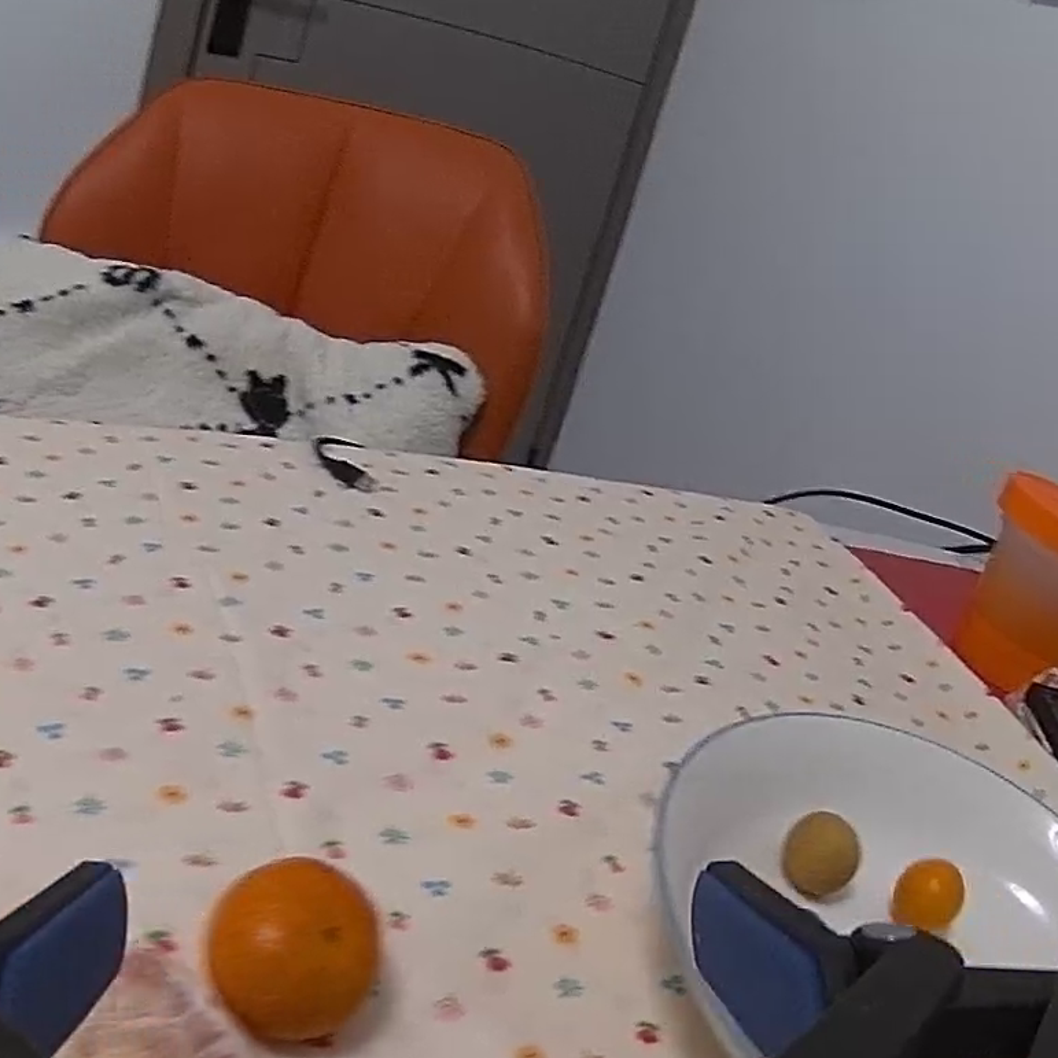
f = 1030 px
What sign is the small orange fruit near (290, 947)'s horizontal offset from centre if leftward counts as positive, positive or negative?
positive
Does a leftward nudge carry the small orange fruit near (290, 947) toward the centre or away from the centre of the image?
away from the centre
